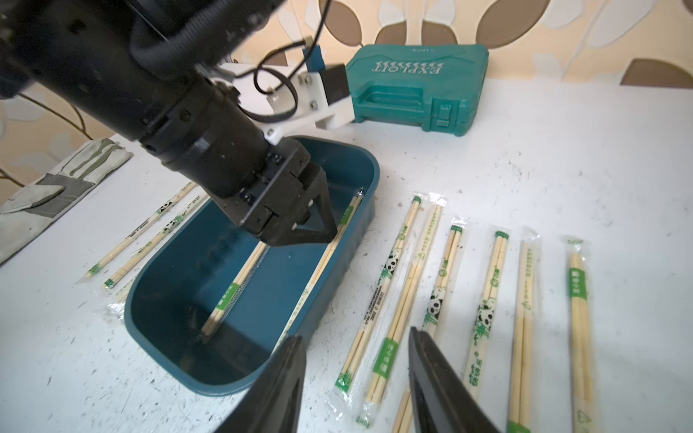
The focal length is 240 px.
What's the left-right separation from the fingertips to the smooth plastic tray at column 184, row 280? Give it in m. 0.182 metres to the left.
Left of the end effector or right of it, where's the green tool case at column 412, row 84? Right.
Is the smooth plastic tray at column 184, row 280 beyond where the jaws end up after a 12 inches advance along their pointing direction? Nope.
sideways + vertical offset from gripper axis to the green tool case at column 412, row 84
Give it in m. 0.091 metres to the right / 0.085 metres up.
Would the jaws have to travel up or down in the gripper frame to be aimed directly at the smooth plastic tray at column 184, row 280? Down.
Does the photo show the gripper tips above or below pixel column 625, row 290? Below.
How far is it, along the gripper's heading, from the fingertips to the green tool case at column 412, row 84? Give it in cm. 35.8 centimetres.
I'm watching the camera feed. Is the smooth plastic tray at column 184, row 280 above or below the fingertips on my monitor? Above.
